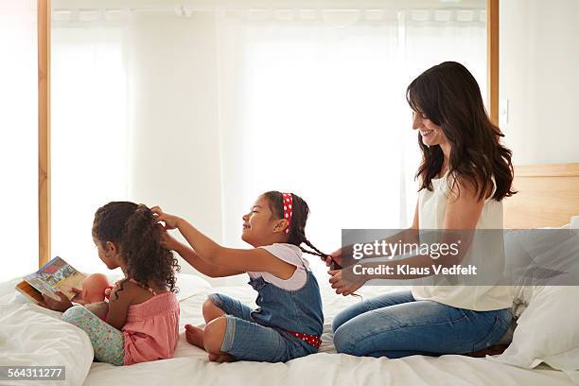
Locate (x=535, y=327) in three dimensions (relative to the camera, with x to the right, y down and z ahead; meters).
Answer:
(0.61, 0.33, 1.44)

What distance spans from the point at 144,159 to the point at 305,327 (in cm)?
234

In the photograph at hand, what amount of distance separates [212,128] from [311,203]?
2.59 feet

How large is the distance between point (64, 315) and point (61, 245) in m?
2.20

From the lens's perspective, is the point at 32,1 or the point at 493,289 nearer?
the point at 493,289

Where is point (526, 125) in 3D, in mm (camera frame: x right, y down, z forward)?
(1022, -292, 2525)

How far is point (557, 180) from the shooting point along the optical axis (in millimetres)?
2154

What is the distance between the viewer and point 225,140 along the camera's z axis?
3.58 metres

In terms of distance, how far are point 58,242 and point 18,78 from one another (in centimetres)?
99

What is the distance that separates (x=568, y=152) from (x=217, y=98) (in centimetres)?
216

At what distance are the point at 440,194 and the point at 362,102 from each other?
2.02 metres

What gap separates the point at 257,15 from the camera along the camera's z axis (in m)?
3.57

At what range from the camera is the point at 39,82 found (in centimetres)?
290

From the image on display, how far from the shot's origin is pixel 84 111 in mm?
3564

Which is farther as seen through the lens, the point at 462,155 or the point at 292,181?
the point at 292,181

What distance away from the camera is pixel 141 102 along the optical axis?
3.65 metres

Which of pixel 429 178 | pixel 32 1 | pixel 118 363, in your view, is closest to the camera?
pixel 118 363

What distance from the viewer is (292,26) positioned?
141 inches

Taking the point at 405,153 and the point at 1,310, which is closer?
the point at 1,310

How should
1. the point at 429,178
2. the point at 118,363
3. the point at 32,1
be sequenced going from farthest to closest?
the point at 32,1 > the point at 429,178 > the point at 118,363

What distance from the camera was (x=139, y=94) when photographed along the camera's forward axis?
365cm

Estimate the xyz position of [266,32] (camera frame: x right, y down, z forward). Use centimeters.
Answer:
(-14, -98, 359)

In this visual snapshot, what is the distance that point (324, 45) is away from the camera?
11.8ft
